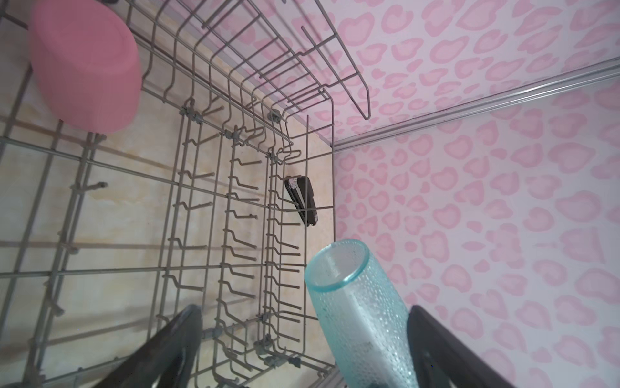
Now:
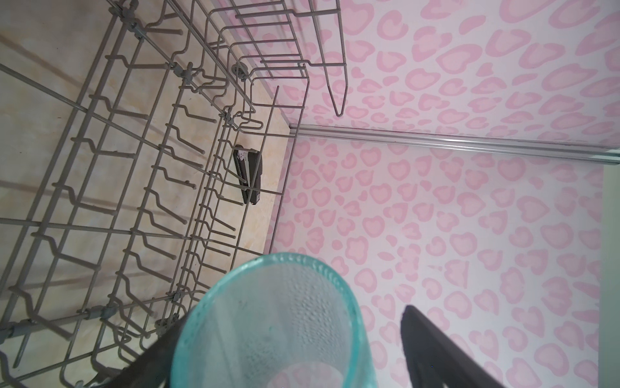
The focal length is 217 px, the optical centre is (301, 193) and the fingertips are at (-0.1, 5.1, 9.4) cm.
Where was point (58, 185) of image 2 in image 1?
[171, 239]
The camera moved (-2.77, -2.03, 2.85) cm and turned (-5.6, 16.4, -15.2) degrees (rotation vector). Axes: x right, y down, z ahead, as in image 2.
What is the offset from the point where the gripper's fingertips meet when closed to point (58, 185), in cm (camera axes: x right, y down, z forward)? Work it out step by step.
Same point in image 1: (171, 239)
Lens distortion: small, but non-square pixels can throw off triangulation
Depth by eye ≈ 20.8 cm
Right of the camera = (x − centre x) × depth ÷ focal length = (58 − 301) × 20.8 ÷ 217 = -23.3 cm
Down from the camera = (y − centre y) × depth ÷ focal length = (185 − 193) × 20.8 ÷ 217 = -0.8 cm
Offset = (right, down, depth) − fingertips = (-23.3, -0.8, 20.8) − (-0.1, 5.1, 9.4) = (-23.2, -5.9, 11.4) cm
Between the fingers? no
